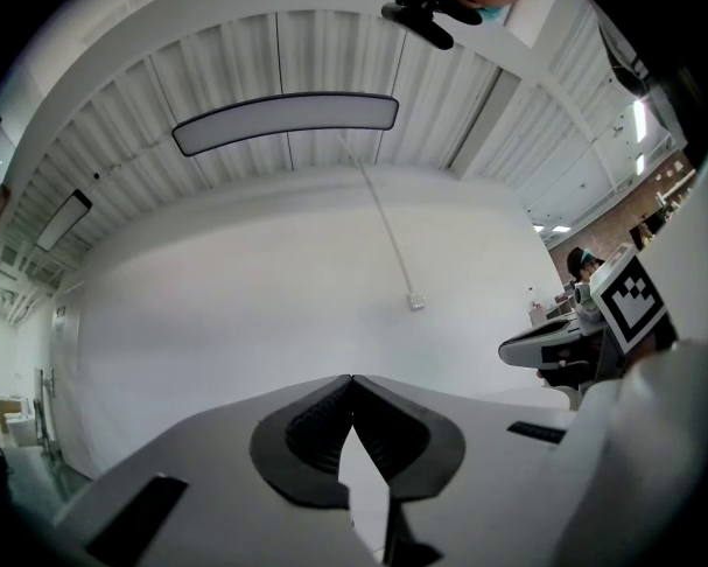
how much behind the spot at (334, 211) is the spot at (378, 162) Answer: approximately 28.4 centimetres
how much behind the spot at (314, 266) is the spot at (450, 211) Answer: approximately 31.7 centimetres
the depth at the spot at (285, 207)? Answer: approximately 109.1 centimetres
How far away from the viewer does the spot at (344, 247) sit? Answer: approximately 102.0 centimetres
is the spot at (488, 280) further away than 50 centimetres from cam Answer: yes
